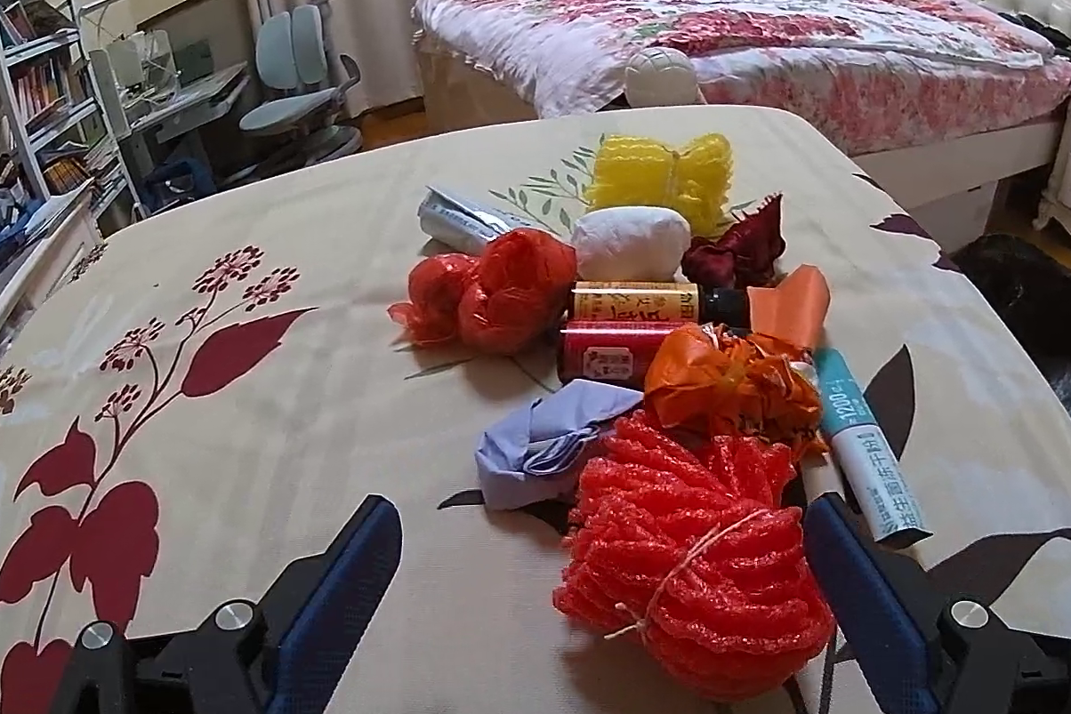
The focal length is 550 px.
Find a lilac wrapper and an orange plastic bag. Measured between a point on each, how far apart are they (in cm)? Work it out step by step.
Lilac wrapper: pixel (540, 444), depth ~ 16.2 cm
Orange plastic bag: pixel (727, 386), depth ~ 14.6 cm
Difference in the image plane ~ 5.5 cm
Depth difference = 16.2 - 14.6 = 1.6 cm
Straight-line distance = sqrt(difference in the image plane**2 + depth difference**2) = sqrt(5.5**2 + 1.6**2) = 5.7 cm
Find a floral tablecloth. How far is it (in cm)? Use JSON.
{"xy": [202, 404], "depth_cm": 21.1}
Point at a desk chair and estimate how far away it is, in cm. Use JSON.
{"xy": [300, 75], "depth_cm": 195.7}
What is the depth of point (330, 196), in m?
0.366
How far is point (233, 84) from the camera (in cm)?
172.9
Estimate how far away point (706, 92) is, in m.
0.675
